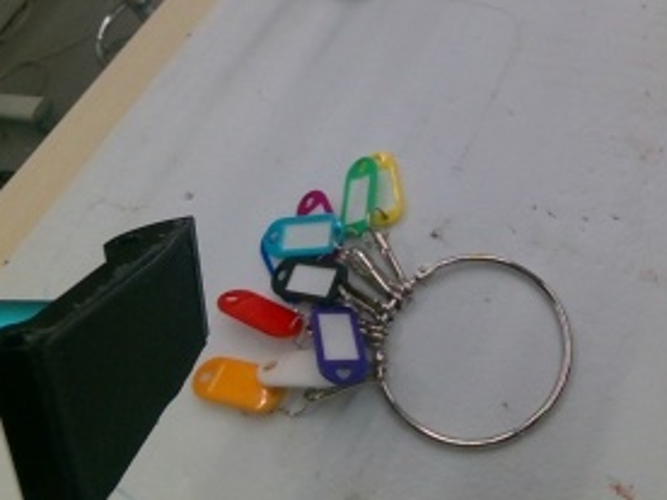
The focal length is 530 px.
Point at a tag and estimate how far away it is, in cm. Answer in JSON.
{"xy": [242, 305], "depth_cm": 25.8}
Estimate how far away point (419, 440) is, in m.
0.225
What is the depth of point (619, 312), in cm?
23.4
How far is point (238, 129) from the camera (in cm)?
33.8
